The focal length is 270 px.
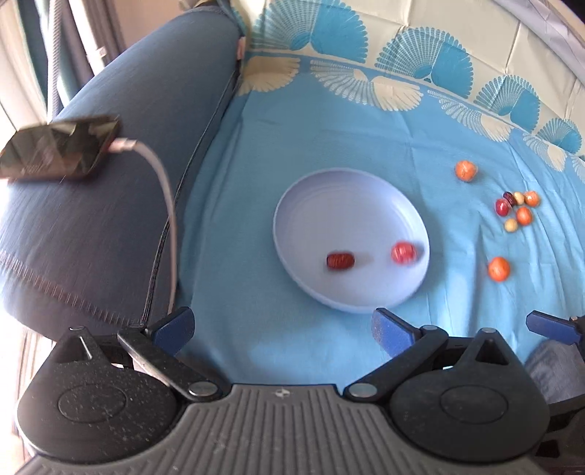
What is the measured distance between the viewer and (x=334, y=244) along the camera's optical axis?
319 millimetres

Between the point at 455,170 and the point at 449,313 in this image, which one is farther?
the point at 455,170

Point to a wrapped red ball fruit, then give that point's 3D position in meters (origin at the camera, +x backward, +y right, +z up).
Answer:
(403, 253), at (-0.298, 0.139, -0.010)

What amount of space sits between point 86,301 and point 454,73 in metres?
0.792

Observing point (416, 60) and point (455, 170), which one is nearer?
point (455, 170)

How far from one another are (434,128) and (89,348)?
0.603 meters

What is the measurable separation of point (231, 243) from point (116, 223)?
135mm

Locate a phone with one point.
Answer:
(58, 146)

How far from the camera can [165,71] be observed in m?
0.277

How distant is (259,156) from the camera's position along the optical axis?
0.378m

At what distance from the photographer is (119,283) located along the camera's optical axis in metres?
0.194

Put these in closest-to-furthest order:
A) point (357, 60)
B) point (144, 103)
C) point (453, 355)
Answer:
point (453, 355)
point (144, 103)
point (357, 60)

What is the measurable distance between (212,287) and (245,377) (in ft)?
0.326

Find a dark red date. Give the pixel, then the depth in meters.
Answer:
[340,261], 0.295 meters

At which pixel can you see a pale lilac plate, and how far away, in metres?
(351, 205), 0.346 metres

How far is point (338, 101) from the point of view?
0.475 meters

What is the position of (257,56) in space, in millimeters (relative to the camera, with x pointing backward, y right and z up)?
(-492, -59, 411)

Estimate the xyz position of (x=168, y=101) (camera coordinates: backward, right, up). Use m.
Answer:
(-0.269, -0.138, 0.169)

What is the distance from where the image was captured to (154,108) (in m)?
0.250

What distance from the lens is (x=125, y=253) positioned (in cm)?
20.3

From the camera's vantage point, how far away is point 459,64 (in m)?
0.448
